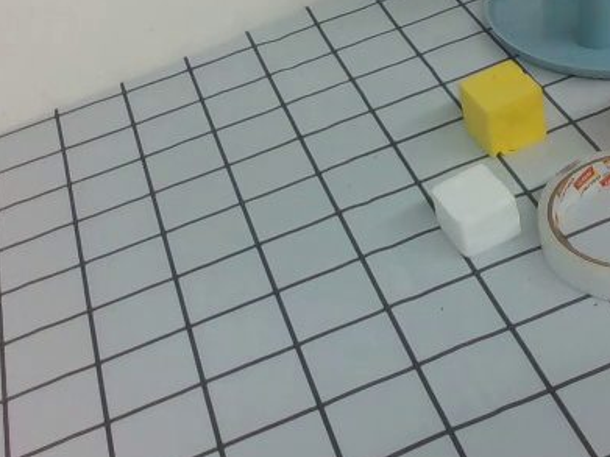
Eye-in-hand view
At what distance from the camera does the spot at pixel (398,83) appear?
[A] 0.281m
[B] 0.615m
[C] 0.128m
[B] 0.615m
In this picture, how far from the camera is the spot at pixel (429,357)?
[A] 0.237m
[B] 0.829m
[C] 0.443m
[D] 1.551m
[C] 0.443m
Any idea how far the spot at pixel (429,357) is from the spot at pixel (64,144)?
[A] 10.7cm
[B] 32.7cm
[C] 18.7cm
[B] 32.7cm
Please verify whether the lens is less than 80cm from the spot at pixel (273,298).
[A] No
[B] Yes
[B] Yes
